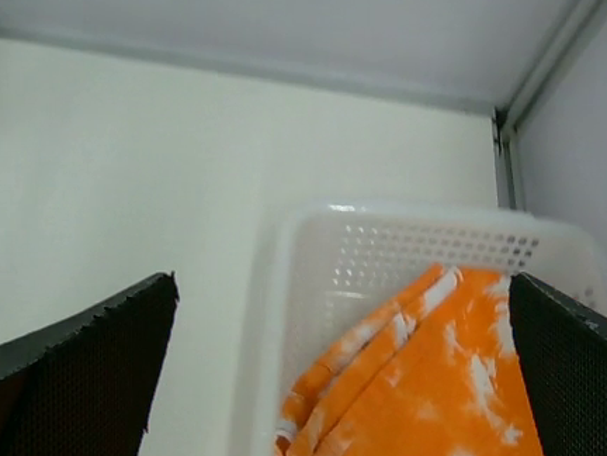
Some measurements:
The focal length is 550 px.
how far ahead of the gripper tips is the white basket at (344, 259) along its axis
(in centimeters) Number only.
18.6

